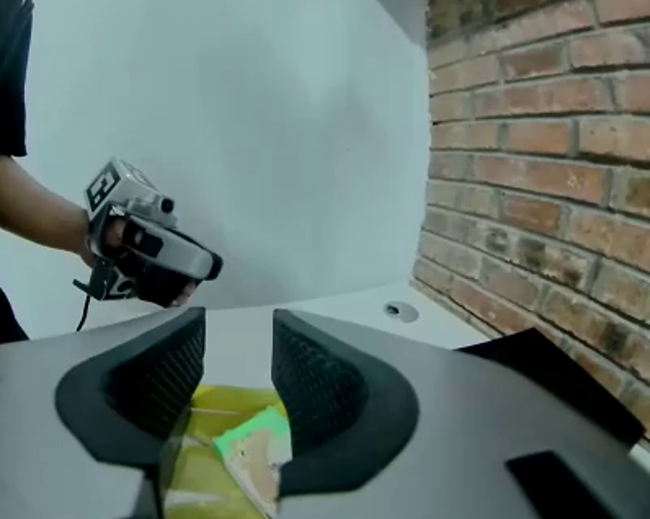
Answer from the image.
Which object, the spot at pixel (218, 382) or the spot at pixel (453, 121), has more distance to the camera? the spot at pixel (453, 121)
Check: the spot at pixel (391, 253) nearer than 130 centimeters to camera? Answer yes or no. yes
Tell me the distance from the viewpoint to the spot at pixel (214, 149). 45.5 centimeters
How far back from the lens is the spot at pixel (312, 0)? 41.5 centimeters
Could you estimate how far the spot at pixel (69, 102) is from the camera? 27.9 centimeters
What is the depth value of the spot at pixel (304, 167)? 51.6 centimeters
